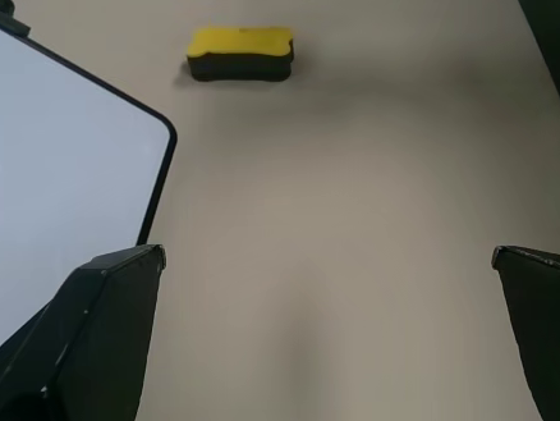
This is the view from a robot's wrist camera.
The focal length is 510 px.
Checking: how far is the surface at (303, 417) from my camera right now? 19.9 cm
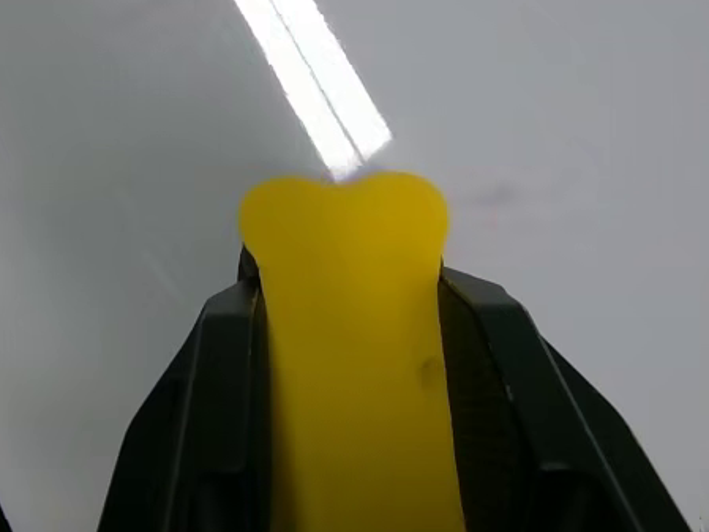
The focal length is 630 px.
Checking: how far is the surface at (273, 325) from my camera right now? 8.9 cm
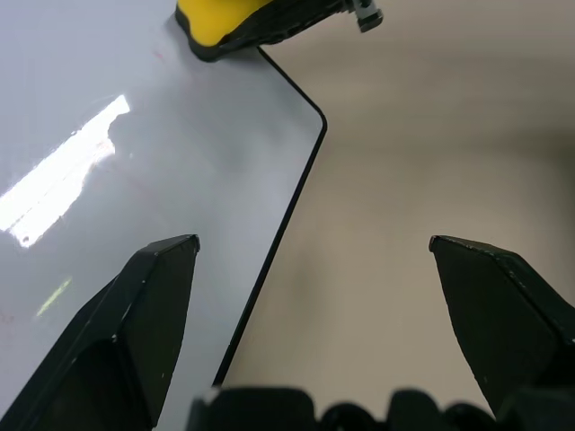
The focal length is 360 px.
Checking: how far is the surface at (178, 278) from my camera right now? 8.3 cm
